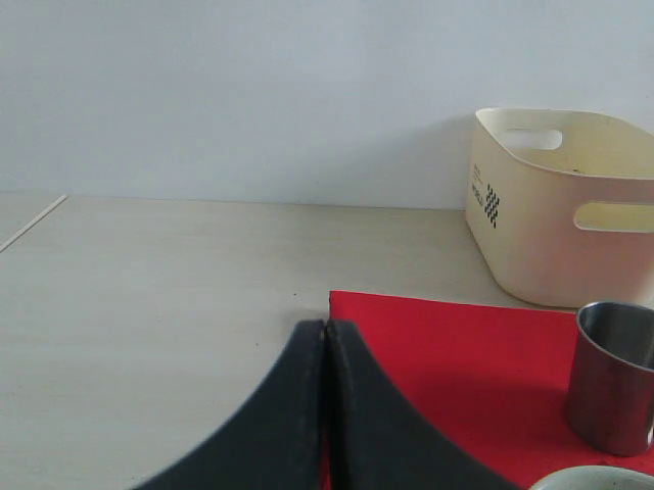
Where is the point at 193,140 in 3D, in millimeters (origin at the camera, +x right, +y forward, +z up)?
(-175, 672, 109)

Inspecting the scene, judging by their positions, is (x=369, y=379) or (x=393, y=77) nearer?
(x=369, y=379)

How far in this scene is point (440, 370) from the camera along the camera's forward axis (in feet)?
1.315

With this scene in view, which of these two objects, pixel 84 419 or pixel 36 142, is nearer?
pixel 84 419

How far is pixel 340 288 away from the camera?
51.0 centimetres

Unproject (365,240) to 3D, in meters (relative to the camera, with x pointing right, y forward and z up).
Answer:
(0.049, 0.612, -0.022)

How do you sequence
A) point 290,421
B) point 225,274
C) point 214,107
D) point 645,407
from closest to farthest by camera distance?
point 290,421, point 645,407, point 225,274, point 214,107

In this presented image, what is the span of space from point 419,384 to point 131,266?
0.329m

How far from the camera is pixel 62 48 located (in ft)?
2.069

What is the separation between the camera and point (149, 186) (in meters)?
0.703

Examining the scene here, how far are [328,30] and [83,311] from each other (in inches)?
16.19

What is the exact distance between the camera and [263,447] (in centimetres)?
6.7

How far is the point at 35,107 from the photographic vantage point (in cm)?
66.6

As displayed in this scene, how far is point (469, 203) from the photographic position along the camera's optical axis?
0.645 meters

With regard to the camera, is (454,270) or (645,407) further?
(454,270)

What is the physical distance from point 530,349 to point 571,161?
0.327 metres

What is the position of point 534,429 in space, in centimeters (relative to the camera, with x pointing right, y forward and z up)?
(14.5, 35.1, -14.3)

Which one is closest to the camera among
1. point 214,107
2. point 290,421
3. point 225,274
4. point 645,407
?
point 290,421

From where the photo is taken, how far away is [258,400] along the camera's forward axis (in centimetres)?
8.0

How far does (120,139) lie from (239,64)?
0.194 metres

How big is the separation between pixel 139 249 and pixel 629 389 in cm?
48.4

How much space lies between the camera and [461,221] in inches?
26.37

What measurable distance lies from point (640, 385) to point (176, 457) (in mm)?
290
